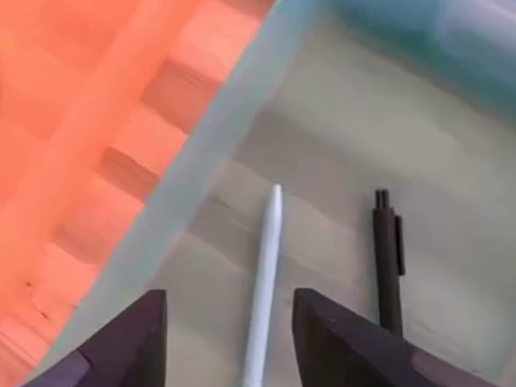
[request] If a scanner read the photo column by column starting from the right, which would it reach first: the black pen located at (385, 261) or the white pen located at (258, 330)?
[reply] The black pen
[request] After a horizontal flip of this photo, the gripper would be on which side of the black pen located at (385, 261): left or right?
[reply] Right
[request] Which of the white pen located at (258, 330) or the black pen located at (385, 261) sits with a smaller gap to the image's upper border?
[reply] The black pen
